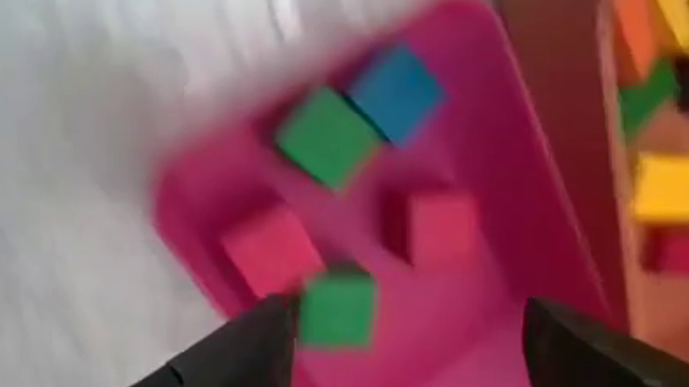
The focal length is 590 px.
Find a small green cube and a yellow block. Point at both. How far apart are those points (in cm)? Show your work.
Small green cube: pixel (339, 296), depth ≈ 23.1 cm
Yellow block: pixel (686, 182), depth ≈ 27.7 cm
Difference in the image plane ≈ 17.2 cm
Depth difference = 27.7 − 23.1 = 4.6 cm
Distance = √(difference in the image plane² + depth difference²) = √(17.2² + 4.6²) = 17.8 cm
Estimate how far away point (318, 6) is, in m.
0.235
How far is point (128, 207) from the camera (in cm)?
22.8
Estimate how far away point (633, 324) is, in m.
0.231
